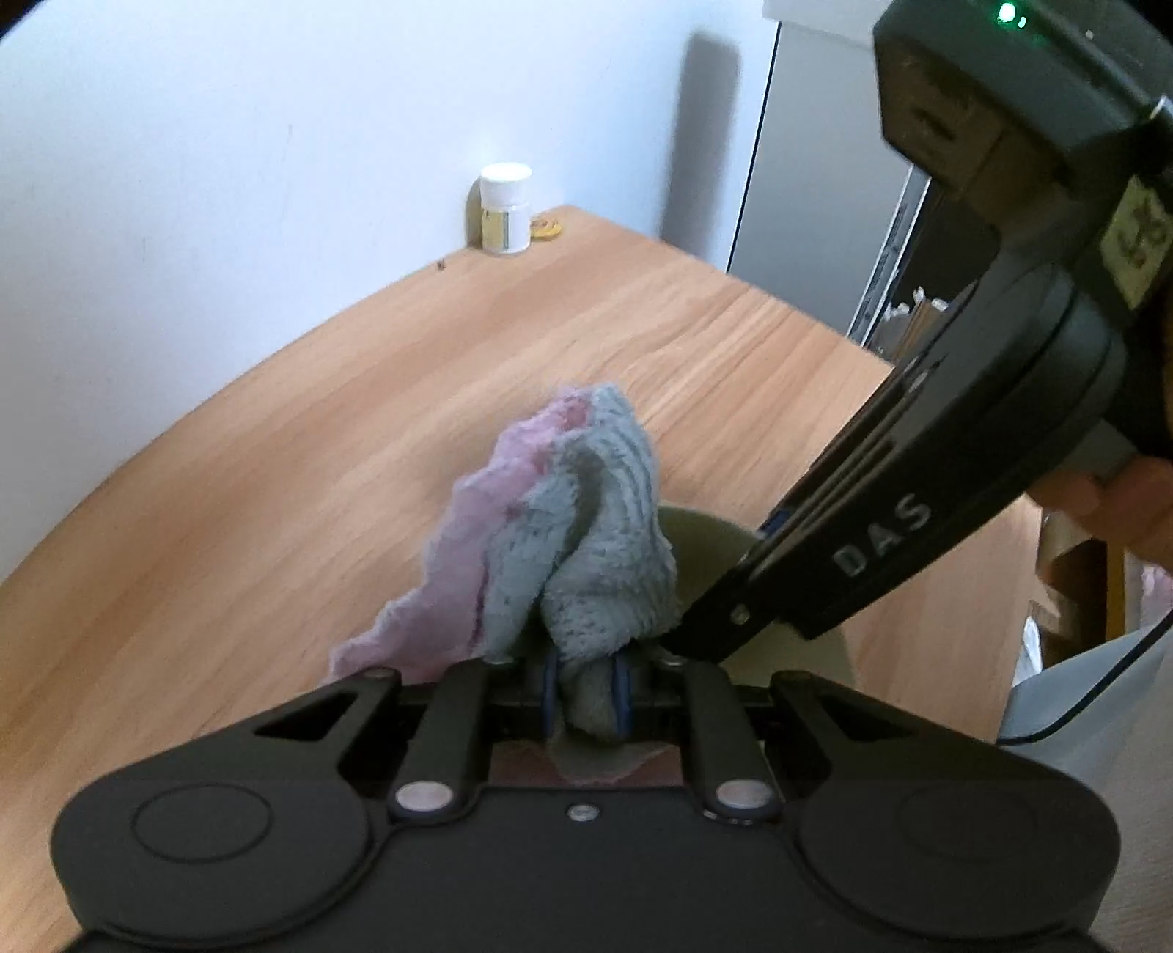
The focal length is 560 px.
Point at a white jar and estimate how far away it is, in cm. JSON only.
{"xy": [503, 180], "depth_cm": 36.2}
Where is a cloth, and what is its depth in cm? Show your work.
Pixel: (551, 534)
Opposite edges: (446, 513), (624, 645)
Size in pixels = √((624 - 446)² + (645 - 513)²) = 222 px
Physical size ≈ 4.6 cm
Depth = focal length × physical size / size in pixels = 560 × 4.6 / 222 = 11.6 cm
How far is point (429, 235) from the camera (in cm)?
38.1
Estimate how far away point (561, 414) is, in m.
0.124
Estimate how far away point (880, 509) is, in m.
0.090
